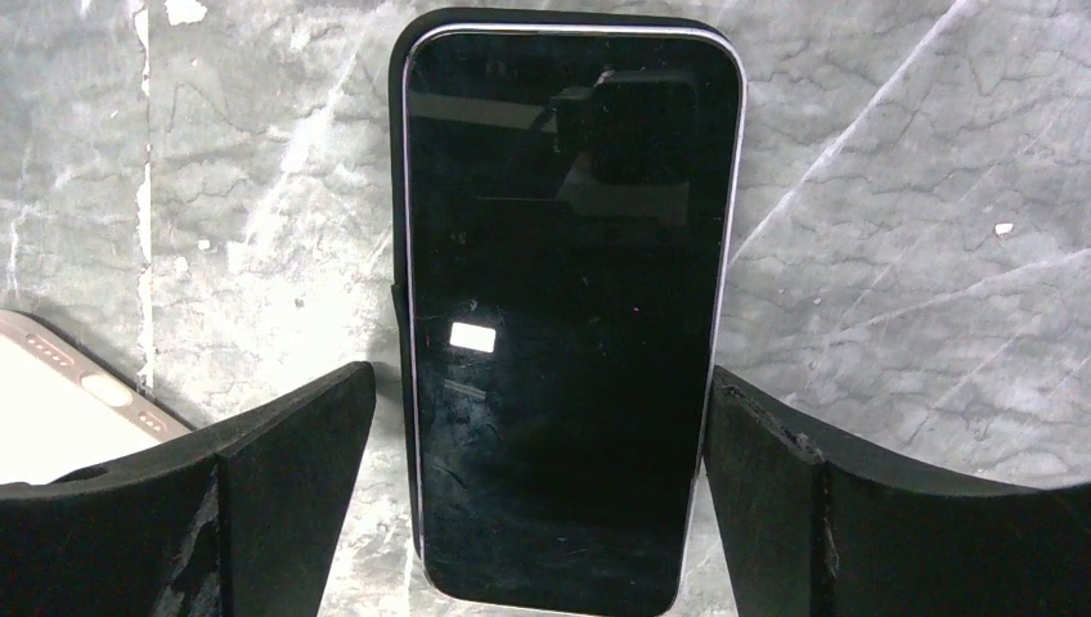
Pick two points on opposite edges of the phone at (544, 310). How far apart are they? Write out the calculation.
Real size ≈ 7.5 cm
Opposite edges: (395, 302), (718, 321)
Size in the image = √((718 - 395)² + (321 - 302)²) = 324 px
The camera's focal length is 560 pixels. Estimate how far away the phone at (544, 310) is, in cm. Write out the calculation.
Distance from the camera = focal length × real size / size in the image = 560 × 7.5 / 324 = 13.0 cm
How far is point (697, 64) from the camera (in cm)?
11.0
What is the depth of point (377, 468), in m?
0.163
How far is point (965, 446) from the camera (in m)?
0.160
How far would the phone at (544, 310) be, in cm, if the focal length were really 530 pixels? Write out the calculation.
Distance from the camera = focal length × real size / size in the image = 530 × 7.5 / 324 = 12.3 cm
